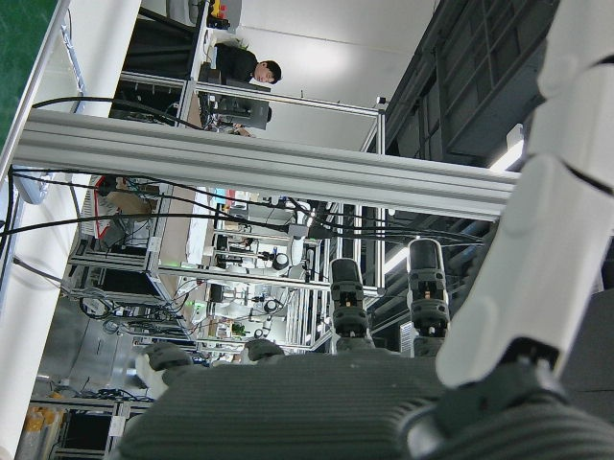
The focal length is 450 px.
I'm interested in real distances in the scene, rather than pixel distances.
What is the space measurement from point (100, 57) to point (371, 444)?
4.316 feet

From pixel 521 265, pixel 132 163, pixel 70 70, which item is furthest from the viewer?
pixel 70 70

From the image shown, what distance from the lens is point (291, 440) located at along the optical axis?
0.09m

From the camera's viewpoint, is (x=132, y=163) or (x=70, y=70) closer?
(x=132, y=163)

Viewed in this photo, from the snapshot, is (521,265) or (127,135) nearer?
(521,265)

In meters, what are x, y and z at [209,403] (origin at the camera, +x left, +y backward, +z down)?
(0.021, -0.095, 0.037)

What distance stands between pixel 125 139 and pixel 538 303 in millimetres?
528

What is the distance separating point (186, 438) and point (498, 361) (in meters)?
0.06

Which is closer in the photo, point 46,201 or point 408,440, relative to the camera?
point 408,440

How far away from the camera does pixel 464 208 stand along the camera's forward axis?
1.854 ft

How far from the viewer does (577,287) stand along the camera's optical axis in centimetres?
8.3

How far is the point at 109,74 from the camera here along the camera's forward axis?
1.25 m

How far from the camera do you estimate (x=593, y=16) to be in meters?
0.10

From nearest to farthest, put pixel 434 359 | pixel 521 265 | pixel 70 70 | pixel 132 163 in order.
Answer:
pixel 521 265
pixel 434 359
pixel 132 163
pixel 70 70

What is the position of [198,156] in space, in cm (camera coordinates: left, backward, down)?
(13.1, -52.8, -9.1)

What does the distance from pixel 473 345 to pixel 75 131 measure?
546 mm

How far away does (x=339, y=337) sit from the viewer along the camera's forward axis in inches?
9.18

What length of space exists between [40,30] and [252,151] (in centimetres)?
24.0

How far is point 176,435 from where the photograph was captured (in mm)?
88

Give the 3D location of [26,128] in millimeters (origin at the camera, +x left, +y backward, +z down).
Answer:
(328, -515, -122)

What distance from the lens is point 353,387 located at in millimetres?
102

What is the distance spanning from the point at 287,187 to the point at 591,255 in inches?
18.25

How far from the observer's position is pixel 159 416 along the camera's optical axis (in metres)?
0.09
